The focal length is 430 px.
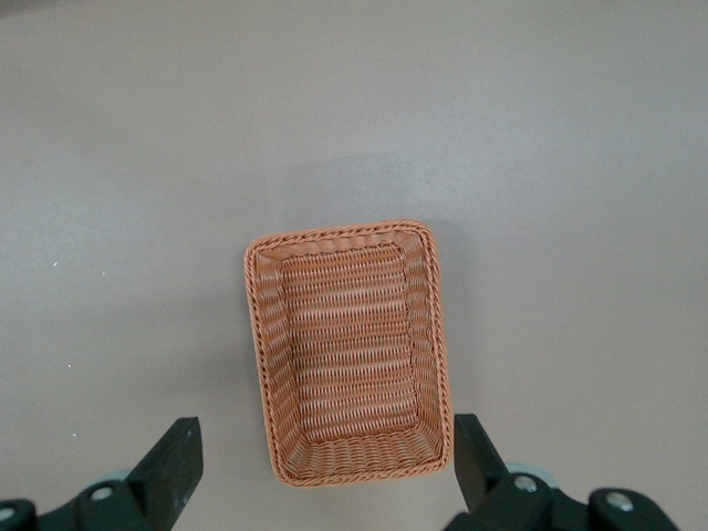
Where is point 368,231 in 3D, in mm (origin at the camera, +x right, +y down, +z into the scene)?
(15, -45, 541)

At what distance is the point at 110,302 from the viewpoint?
0.612 m

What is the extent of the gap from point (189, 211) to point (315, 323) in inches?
9.30

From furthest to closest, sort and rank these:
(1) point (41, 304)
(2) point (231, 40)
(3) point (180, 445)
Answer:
1. (1) point (41, 304)
2. (2) point (231, 40)
3. (3) point (180, 445)

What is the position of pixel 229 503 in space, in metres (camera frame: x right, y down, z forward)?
(-0.192, 0.358, 0.642)

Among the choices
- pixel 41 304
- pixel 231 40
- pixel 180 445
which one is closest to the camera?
pixel 180 445

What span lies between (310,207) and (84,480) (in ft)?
1.753

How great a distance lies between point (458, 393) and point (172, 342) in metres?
0.422

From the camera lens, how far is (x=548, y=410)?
2.043ft

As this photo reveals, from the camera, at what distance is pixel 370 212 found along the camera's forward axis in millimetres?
596

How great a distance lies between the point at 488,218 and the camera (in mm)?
595

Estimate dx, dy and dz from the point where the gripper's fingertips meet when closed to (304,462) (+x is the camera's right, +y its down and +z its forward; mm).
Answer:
(-62, 216, 436)

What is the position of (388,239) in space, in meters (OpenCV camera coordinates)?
(0.044, -0.038, 0.583)

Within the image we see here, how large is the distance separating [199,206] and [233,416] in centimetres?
30.9

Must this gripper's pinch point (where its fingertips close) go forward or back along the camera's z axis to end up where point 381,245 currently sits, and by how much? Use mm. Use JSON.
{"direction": "forward", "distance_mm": 430}

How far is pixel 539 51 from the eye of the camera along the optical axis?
0.570 metres

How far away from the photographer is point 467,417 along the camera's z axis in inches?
5.61

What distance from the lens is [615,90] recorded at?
1.883ft

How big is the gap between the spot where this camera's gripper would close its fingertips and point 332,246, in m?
0.429

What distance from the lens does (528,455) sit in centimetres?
63.0

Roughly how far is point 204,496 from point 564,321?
59.3 cm

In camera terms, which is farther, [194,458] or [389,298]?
[389,298]

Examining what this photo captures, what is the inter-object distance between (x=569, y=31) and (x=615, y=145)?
16.5cm

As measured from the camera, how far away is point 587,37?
1.861 feet

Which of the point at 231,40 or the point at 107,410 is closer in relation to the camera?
the point at 231,40

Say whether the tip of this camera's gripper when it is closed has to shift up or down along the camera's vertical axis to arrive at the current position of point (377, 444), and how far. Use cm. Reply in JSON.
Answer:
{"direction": "down", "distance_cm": 19.4}

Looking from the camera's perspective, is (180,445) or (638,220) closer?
(180,445)
